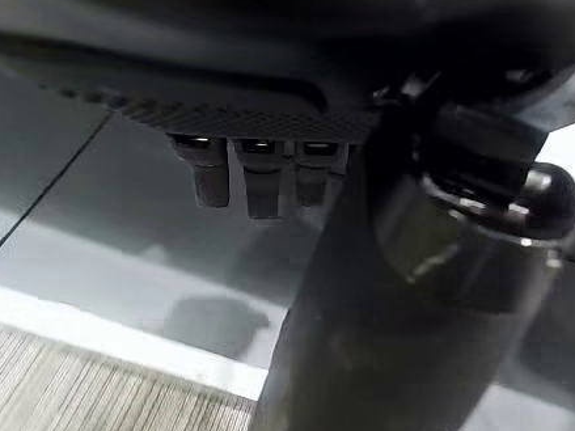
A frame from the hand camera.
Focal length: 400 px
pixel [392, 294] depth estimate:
2.7 inches.
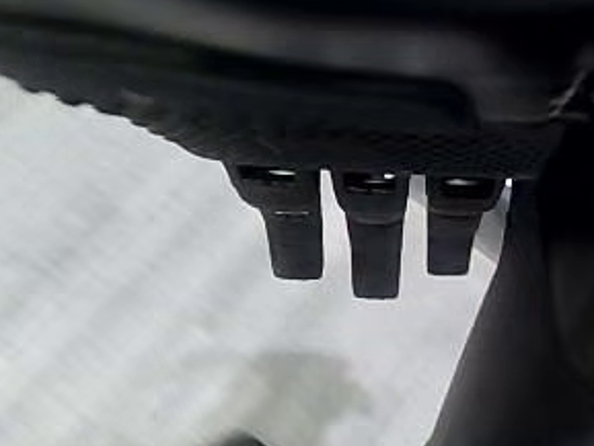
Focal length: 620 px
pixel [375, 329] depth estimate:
24.1 inches.
